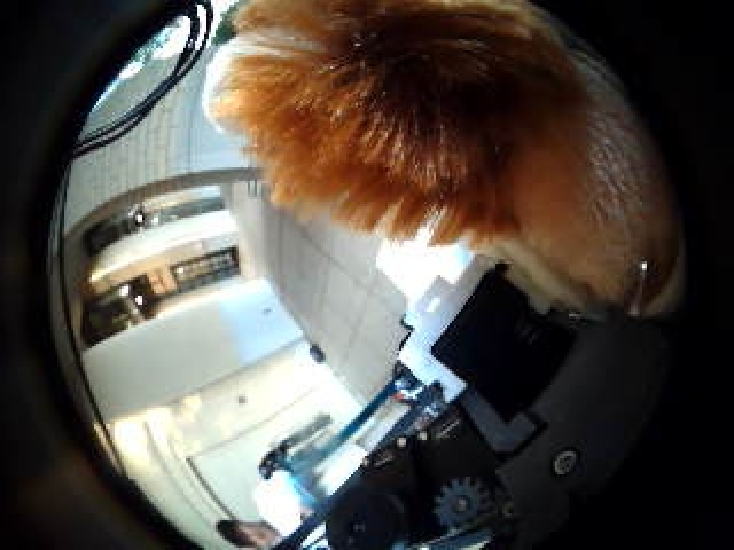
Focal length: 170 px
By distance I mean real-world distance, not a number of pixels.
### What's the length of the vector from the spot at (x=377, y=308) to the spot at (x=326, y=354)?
Approx. 1.76 meters.

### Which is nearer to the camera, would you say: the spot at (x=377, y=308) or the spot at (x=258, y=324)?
The spot at (x=377, y=308).

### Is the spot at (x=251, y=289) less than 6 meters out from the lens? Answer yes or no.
Yes.

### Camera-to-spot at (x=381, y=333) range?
Approx. 1.68 meters.

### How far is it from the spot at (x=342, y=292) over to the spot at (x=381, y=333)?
Approx. 0.61 meters.

